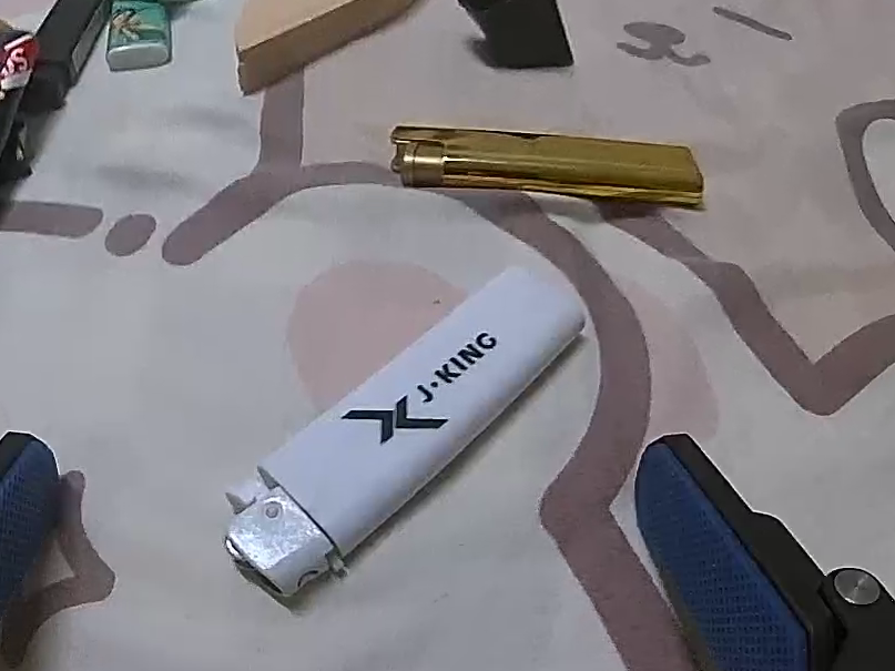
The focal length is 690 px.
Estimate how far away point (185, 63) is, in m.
0.210
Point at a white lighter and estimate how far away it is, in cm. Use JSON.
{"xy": [309, 505], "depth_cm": 10.3}
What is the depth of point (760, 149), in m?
0.170
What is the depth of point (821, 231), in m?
0.146
